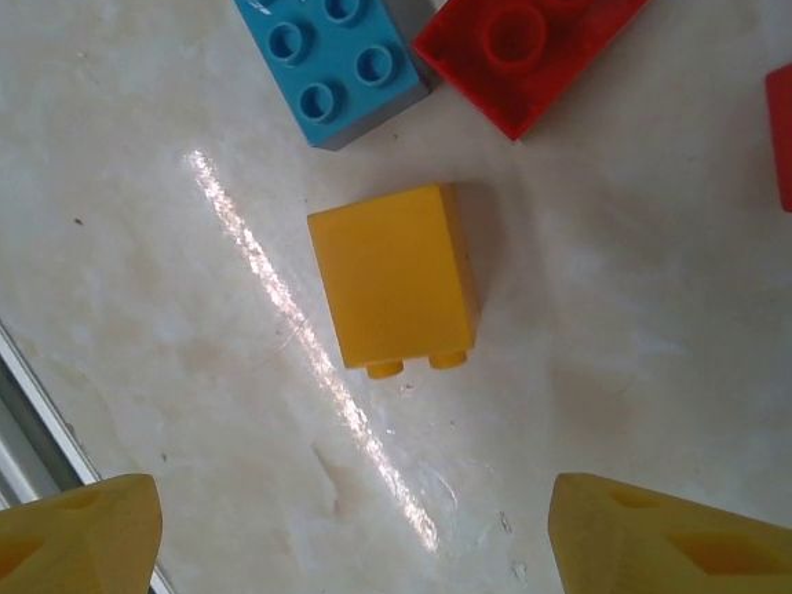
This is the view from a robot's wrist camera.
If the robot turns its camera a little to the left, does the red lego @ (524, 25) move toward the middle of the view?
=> no
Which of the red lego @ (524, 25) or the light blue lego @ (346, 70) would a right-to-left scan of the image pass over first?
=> the red lego
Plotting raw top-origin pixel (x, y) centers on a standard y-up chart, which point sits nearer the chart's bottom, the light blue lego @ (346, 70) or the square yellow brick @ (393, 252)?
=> the light blue lego
